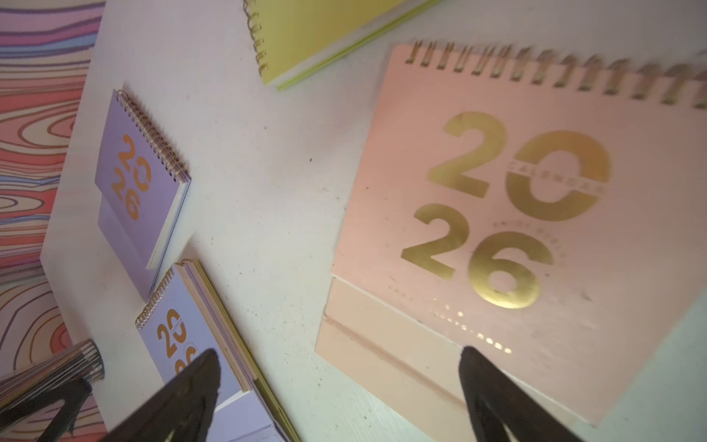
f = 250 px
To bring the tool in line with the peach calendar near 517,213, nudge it right.
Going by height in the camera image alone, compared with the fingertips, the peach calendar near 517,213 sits higher.
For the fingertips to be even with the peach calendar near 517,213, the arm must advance 2 inches.
